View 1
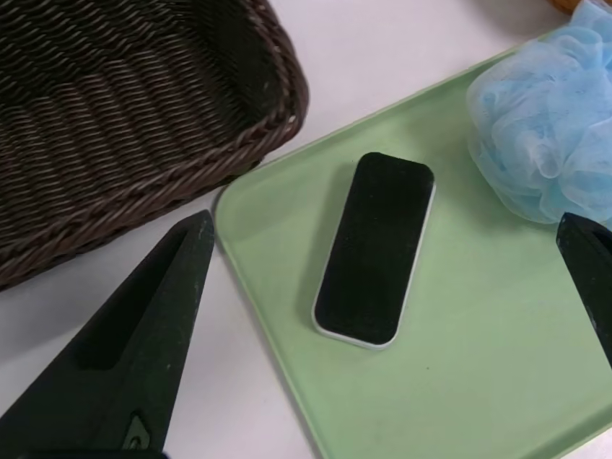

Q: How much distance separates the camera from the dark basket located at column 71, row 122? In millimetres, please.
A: 379 millimeters
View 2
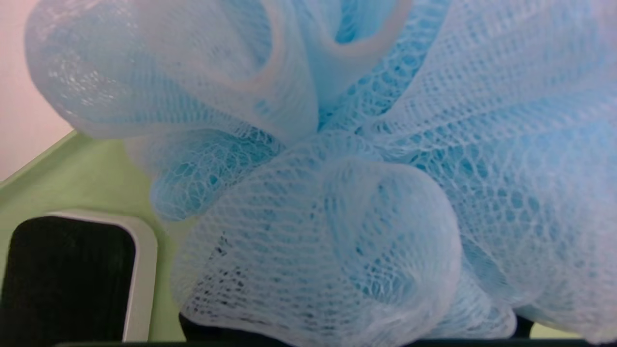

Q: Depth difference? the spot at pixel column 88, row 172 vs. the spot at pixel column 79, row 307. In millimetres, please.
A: 36 millimeters
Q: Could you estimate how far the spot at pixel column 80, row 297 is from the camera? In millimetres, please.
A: 143 millimeters
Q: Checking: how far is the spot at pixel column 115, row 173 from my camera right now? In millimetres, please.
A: 178 millimeters
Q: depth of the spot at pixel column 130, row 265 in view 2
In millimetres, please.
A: 148 millimeters
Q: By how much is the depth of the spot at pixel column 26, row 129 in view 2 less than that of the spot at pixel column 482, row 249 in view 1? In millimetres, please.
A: 140 millimeters
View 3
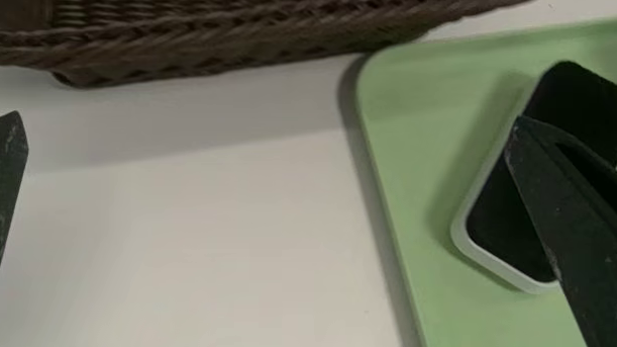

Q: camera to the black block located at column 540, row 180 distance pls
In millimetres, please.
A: 119 millimeters
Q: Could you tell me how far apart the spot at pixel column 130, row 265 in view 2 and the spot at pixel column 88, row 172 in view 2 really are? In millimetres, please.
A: 69 millimeters
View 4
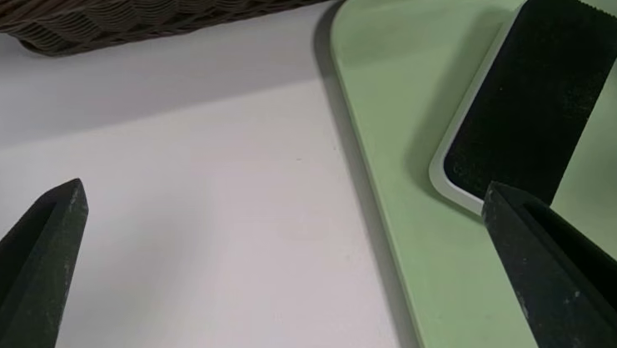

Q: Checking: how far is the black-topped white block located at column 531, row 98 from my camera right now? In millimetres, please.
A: 297 millimeters
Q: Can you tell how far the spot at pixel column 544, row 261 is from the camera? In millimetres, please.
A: 103 millimeters
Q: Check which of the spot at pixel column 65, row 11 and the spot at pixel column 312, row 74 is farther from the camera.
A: The spot at pixel column 312, row 74
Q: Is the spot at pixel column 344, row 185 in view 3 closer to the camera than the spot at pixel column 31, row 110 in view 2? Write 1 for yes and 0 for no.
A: 0
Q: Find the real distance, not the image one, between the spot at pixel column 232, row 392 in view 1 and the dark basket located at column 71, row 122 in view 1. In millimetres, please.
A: 241 millimeters
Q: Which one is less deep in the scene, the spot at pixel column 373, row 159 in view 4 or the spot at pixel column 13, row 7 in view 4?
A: The spot at pixel column 13, row 7 in view 4
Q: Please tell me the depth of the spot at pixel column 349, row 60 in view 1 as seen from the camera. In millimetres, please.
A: 384 millimeters
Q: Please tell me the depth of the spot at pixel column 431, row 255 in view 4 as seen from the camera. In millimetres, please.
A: 296 millimeters
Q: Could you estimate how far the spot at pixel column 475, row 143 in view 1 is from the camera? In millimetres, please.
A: 315 millimeters
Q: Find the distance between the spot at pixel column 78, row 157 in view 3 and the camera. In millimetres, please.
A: 361 millimeters
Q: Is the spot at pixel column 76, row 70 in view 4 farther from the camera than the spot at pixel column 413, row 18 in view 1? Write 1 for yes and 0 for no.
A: 0
